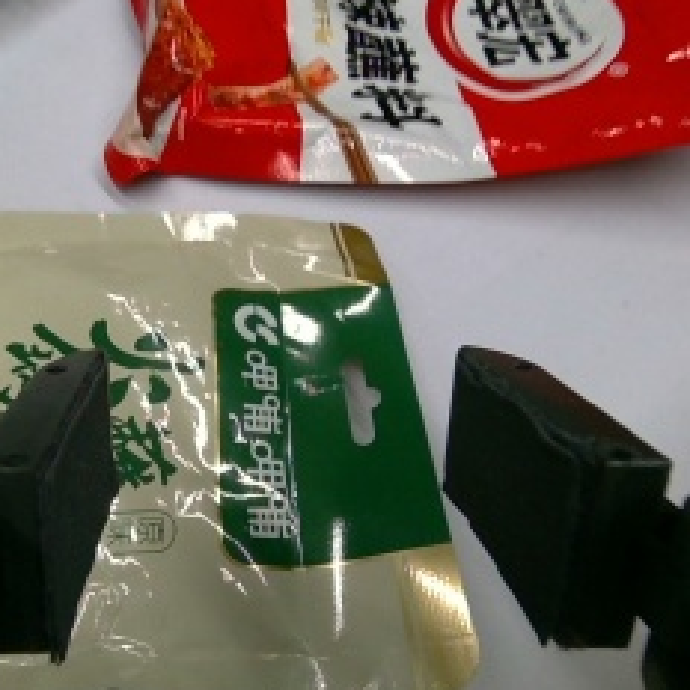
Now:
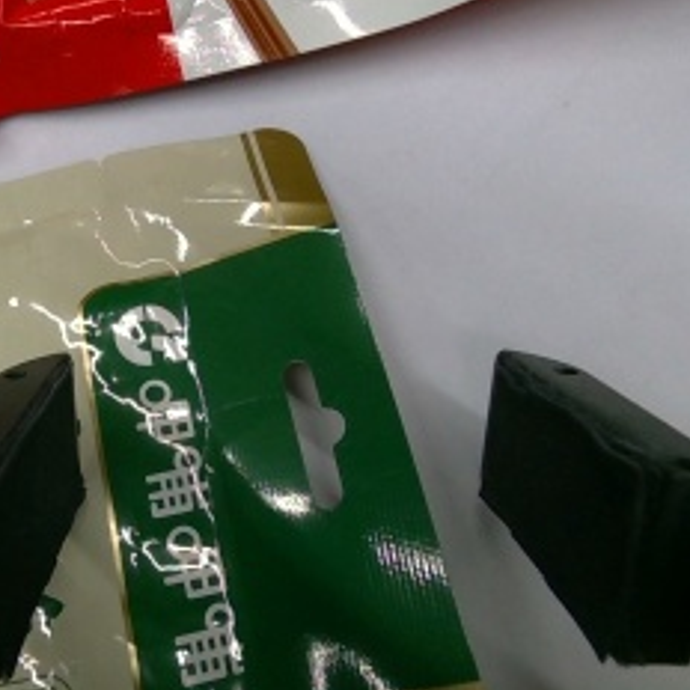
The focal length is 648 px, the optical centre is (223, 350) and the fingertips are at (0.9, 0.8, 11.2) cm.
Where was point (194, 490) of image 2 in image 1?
[273, 422]
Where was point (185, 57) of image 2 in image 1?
[303, 169]
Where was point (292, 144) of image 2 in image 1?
[363, 236]
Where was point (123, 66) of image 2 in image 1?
[263, 164]
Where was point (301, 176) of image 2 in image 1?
[369, 255]
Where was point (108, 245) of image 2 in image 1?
[234, 265]
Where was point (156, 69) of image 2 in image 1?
[283, 171]
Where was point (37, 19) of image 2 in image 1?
[218, 121]
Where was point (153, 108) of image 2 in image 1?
[272, 194]
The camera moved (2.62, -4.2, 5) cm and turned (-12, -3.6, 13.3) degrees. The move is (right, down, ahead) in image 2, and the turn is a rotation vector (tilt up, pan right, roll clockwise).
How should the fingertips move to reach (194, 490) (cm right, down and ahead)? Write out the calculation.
Match in image 1: (273, 422)
Lens distortion: small
Corrected for the turn = (273, 422) rotated by (12, 3.6, -13.3) degrees = (314, 269)
Parallax in y = 269 - 490 = -221 px
Pixels from centre = 269 - 350 = -81 px
Depth = (focal length · move down - pixels from centre · move ahead) / parallax = (648 · (-4.2) - (-81) · 5) / (-221) = (-2721.6 - (-405)) / (-221) = -2316.6 / (-221) = 10.5 cm
Right of the camera = (x - centre x) · depth / focal length = (194 - 223) · 10.5 / 648 = -0.5 cm
Down from the camera = (y - centre y) · depth / focal length = (490 - 350) · 10.5 / 648 = 2.3 cm
From the fingertips = (right, down, depth) - fingertips = (-0.5, 2.3, 10.5) - (0.9, 0.8, 11.2) = (-1.4, 1.5, -0.7) cm
Is that point where the fingertips would close? maybe
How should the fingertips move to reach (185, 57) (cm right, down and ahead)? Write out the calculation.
Match in image 1: (303, 169)
Lens distortion: small
Corrected for the turn = (303, 169) rotated by (12, 3.6, -13.3) degrees = (289, -10)
Parallax in x = 289 - 185 = 104 px
Pixels from centre = 289 - 223 = 66 px
Depth = (focal length · move right - pixels from centre · move ahead) / parallax = (648 · 2.62 - 66 · 5) / 104 = (1697.76 - 330) / 104 = 1367.76 / 104 = 13.2 cm
Right of the camera = (x - centre x) · depth / focal length = (185 - 223) · 13.2 / 648 = -0.8 cm
Down from the camera = (y - centre y) · depth / focal length = (57 - 350) · 13.2 / 648 = -6.0 cm
From the fingertips = (right, down, depth) - fingertips = (-0.8, -6.0, 13.2) - (0.9, 0.8, 11.2) = (-1.7, -6.8, 2.0) cm
Is that point where the fingertips would close? no
